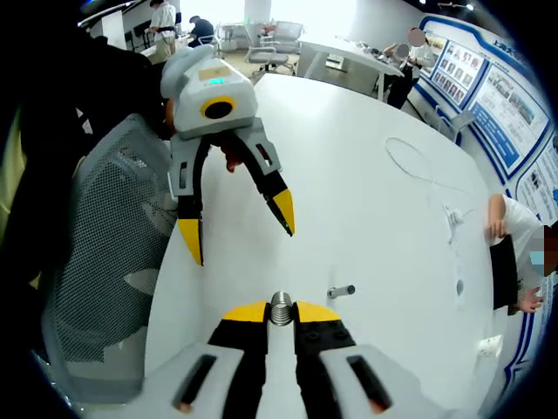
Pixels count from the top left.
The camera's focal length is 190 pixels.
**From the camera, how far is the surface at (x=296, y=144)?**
36.2cm

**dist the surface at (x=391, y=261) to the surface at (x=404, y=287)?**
5.4cm

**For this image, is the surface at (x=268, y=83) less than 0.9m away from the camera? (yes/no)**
Yes

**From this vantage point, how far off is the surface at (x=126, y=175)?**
19.5cm

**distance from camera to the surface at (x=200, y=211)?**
16.8cm

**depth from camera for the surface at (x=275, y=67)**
217.3cm

